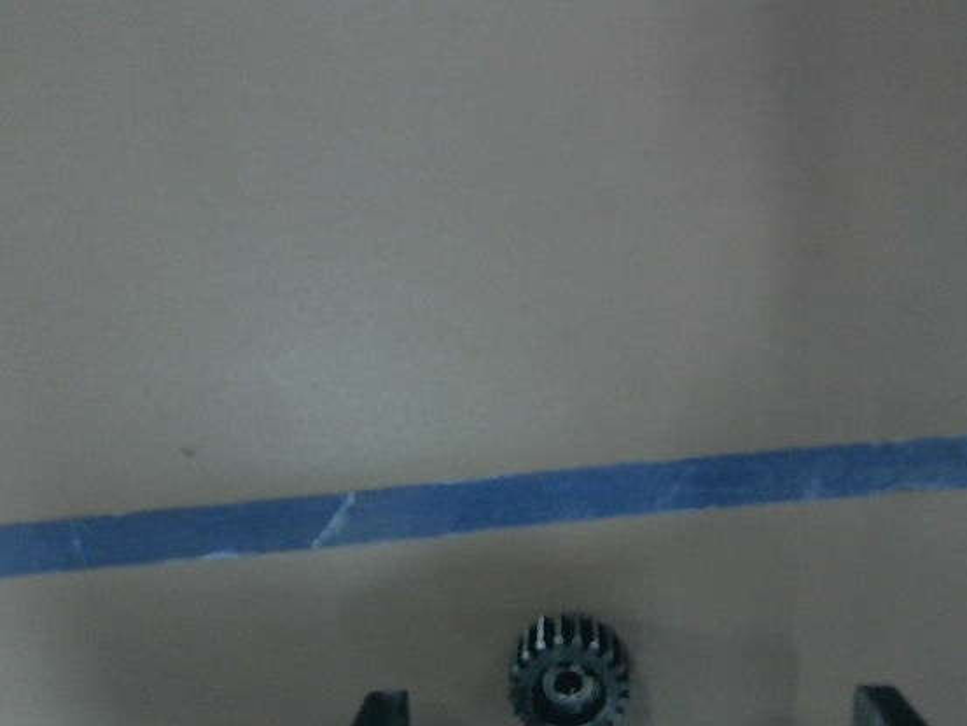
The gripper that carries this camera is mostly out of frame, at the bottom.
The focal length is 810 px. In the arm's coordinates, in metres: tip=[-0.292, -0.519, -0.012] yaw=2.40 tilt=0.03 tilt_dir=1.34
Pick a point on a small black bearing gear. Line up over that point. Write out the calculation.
Small black bearing gear: pixel (569, 674)
Where the gripper would land: (627, 714)
Offset right in the image ≈ -0.011 m
Offset up in the image ≈ 0.013 m
Image right, in the arm's axes = (cos(yaw), sin(yaw)) = (cos(2.40), sin(2.40)) = (-0.737, 0.675)
Image up, in the arm's axes = (-sin(yaw), cos(yaw)) = (-0.675, -0.737)
Move = offset right · image right + offset up · image up = -0.011 · (-0.737, 0.675) + 0.013 · (-0.675, -0.737) = (-0.001, -0.017) m
Goal = tip + move = (-0.292, -0.519) + (-0.001, -0.017) = (-0.293, -0.536) m
Distance to move = √((-0.001)² + (-0.017)²) = 0.017 m
Already lined up (within 0.02 m)? 0.017 < 0.02, so yes
